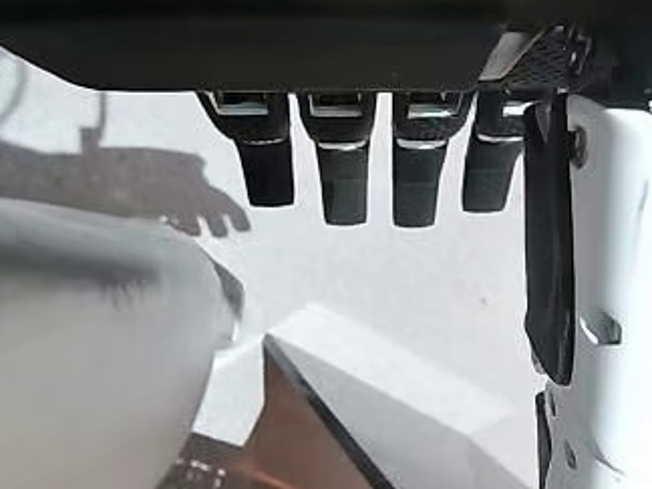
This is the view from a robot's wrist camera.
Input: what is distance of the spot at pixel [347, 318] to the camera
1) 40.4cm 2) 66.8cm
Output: 2)
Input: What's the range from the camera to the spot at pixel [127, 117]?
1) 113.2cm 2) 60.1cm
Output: 2)
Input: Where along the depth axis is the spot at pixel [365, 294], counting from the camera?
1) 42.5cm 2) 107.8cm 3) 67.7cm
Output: 3)
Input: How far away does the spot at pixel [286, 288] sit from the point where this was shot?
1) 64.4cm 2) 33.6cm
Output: 1)
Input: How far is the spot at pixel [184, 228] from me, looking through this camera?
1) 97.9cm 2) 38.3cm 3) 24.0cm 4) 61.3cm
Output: 4)
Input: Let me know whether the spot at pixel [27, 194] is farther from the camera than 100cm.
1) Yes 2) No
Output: 2)
